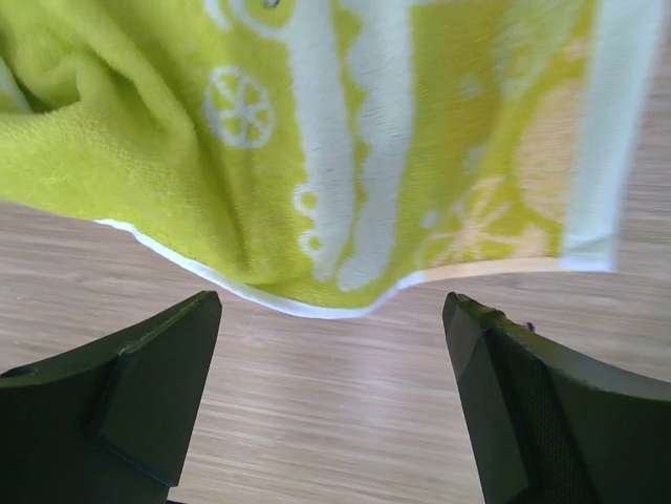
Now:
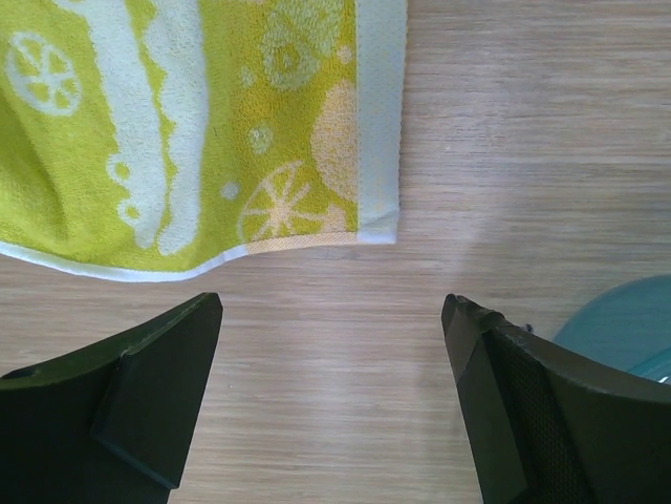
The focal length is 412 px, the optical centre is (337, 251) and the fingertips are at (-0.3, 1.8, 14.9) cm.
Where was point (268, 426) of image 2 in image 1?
[372, 452]
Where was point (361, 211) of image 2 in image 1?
[568, 233]
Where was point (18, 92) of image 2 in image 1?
[212, 129]
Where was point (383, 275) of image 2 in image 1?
[542, 308]
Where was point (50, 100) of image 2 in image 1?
[242, 133]
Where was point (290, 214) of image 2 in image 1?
[479, 237]
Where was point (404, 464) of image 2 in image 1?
out of view
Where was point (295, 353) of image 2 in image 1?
[418, 380]
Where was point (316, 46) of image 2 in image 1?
[552, 41]
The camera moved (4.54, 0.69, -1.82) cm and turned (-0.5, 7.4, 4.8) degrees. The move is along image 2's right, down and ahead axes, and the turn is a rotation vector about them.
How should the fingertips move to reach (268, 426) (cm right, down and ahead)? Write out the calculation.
Match in image 1: (372, 452)
Lens distortion: small
Corrected for the turn = (372, 452) rotated by (0.5, -7.4, -4.8) degrees = (335, 445)
Shift in x = 335 - 268 = 67 px
Pixels from centre = 335 - 337 = -2 px
Depth = (focal length · move right - pixels from centre · move ahead) / shift = (412 · 4.54 - (-2) · (-1.82)) / 67 = (1870.48 - 3.64) / 67 = 1866.84 / 67 = 27.9 cm
Right of the camera = (x - centre x) · depth / focal length = (268 - 337) · 27.9 / 412 = -4.7 cm
Down from the camera = (y - centre y) · depth / focal length = (426 - 251) · 27.9 / 412 = 11.9 cm
From the fingertips = (right, down, depth) - fingertips = (-4.7, 11.9, 27.9) - (-0.3, 1.8, 14.9) = (-4.4, 10.1, 13.0) cm
If I closed now, would that point be between the fingertips? no
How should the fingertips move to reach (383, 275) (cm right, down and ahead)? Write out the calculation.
Match in image 1: (542, 308)
Lens distortion: small
Corrected for the turn = (542, 308) rotated by (0.5, -7.4, -4.8) degrees = (483, 287)
Shift in x = 483 - 383 = 100 px
Pixels from centre = 483 - 337 = 146 px
Depth = (focal length · move right - pixels from centre · move ahead) / shift = (412 · 4.54 - 146 · (-1.82)) / 100 = (1870.48 - (-265.72)) / 100 = 2136.2 / 100 = 21.4 cm
Right of the camera = (x - centre x) · depth / focal length = (383 - 337) · 21.4 / 412 = 2.4 cm
Down from the camera = (y - centre y) · depth / focal length = (275 - 251) · 21.4 / 412 = 1.2 cm
From the fingertips = (right, down, depth) - fingertips = (2.4, 1.2, 21.4) - (-0.3, 1.8, 14.9) = (2.7, -0.6, 6.5) cm
If I closed now, would that point be between the fingertips? no
